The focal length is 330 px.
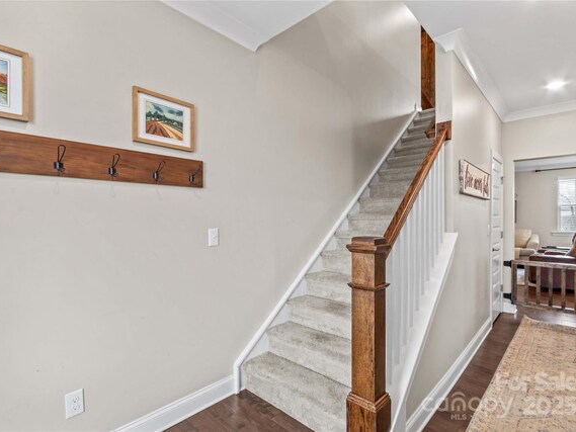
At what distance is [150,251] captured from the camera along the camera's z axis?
1.78 meters

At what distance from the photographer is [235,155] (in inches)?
88.0

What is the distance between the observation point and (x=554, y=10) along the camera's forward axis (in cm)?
225

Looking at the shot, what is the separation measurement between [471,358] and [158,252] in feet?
9.32

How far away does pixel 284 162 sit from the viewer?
2632 mm

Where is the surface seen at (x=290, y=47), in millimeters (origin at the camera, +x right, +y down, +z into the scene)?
(14, -1384, 2694)

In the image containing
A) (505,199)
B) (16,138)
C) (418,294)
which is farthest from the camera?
(505,199)

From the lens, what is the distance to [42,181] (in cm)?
141

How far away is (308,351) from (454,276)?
1360mm

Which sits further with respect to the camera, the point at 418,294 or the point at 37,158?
the point at 418,294

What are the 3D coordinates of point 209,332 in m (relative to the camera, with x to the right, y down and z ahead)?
(-0.50, 0.74, 2.08)

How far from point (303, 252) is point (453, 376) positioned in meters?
1.48

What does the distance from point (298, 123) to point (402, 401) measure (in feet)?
6.85

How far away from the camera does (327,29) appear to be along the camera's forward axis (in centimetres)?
318

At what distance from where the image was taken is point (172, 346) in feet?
6.21

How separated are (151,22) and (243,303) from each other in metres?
1.81

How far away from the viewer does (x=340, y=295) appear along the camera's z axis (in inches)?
101

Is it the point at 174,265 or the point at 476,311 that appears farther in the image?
the point at 476,311

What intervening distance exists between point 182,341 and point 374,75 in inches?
141

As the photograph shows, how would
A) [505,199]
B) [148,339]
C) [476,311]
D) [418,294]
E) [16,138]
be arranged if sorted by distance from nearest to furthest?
[16,138]
[148,339]
[418,294]
[476,311]
[505,199]

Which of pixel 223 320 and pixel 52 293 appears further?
pixel 223 320

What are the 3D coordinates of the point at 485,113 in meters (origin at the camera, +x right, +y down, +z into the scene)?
(2.11, -1.10, 3.60)

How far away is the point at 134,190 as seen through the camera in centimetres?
172
